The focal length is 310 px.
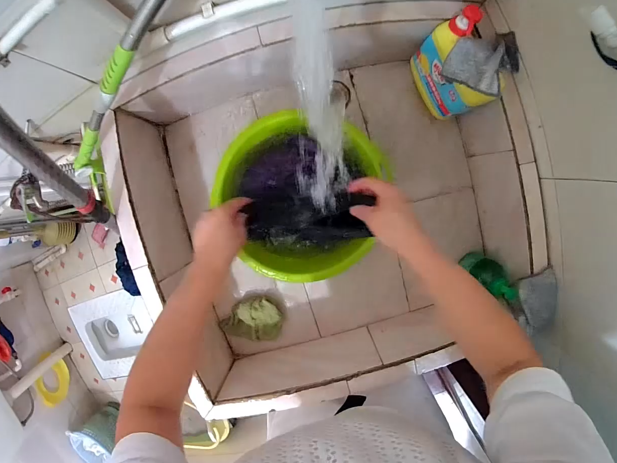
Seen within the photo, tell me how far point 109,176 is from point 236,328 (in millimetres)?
383

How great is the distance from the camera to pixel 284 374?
1.687ft

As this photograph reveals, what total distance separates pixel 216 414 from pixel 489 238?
63.3cm

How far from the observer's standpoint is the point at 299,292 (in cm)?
60.9

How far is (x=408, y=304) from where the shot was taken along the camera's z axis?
24.33 inches

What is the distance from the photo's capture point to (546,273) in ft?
1.374

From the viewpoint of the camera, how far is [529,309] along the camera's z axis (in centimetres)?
42.8

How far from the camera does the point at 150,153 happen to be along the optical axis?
1.649 feet

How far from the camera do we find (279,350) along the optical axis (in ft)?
2.031

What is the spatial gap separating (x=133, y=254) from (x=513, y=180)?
62.4cm

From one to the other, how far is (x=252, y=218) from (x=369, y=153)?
0.214 m

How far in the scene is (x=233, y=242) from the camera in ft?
1.328

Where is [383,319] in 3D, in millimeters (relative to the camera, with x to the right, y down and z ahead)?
(157, 185, 618)

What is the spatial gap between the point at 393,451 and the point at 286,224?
343mm

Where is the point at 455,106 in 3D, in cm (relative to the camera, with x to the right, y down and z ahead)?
(24.8, -22.0, 46.3)

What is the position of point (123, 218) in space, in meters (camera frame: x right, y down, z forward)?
(-0.292, -0.025, 0.425)

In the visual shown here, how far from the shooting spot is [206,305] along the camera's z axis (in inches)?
14.60
